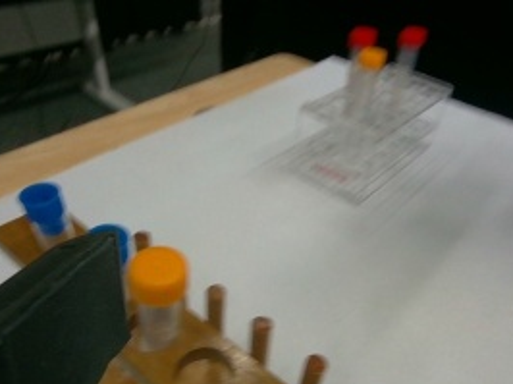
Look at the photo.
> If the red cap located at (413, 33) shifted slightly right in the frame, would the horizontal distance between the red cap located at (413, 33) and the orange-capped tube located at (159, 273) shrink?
No
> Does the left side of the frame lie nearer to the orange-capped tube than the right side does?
Yes
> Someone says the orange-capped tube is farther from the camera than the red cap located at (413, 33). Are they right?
No
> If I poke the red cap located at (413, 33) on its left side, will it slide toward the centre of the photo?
No
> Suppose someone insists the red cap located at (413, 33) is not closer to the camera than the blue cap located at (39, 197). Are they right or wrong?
Right
